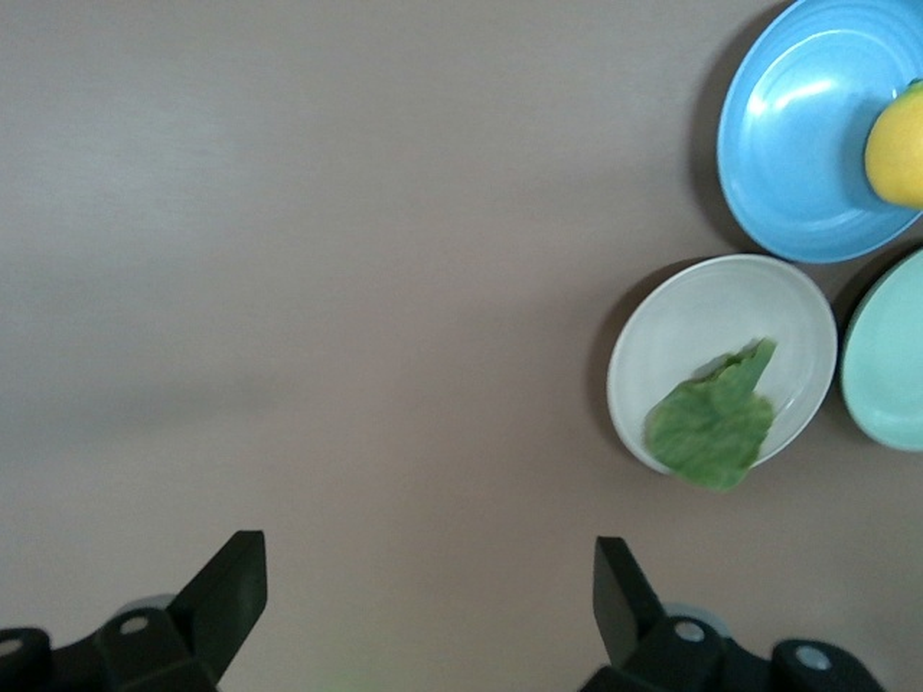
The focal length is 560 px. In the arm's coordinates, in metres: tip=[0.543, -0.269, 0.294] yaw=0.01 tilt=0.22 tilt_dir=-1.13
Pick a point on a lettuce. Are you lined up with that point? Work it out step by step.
Lettuce: at (714, 424)
Where the gripper would land: (418, 324)
Error right in the picture ≈ 0.257 m
Error up in the picture ≈ -0.099 m
Picture right, in the arm's axes = (cos(yaw), sin(yaw)) = (cos(0.01), sin(0.01)) = (1.000, 0.010)
Picture up, in the arm's axes = (-sin(yaw), cos(yaw)) = (-0.010, 1.000)
Move = error right * picture right + error up * picture up = 0.257 * (1.000, 0.010) + (-0.099) * (-0.010, 1.000) = (0.258, -0.096) m
Target = tip + move = (0.543, -0.269) + (0.258, -0.096) = (0.801, -0.365) m
Length of the move = sqrt(0.258^2 + (-0.096)^2) = 0.275 m
Lined up (within 0.02 m)? 0.275 >= 0.02, so no
